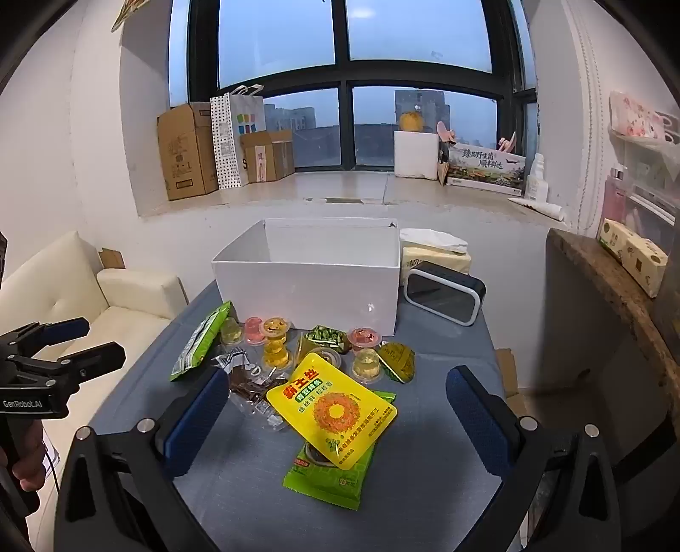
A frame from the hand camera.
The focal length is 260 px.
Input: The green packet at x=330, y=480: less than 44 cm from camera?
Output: yep
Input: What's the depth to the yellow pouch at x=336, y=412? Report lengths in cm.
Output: 25.3 cm
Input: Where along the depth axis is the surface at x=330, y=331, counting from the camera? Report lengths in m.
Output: 0.350 m
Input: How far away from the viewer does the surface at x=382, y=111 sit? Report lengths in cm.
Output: 91.8 cm
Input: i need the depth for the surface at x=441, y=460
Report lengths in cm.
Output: 22.1 cm
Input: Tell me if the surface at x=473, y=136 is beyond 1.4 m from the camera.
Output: nope
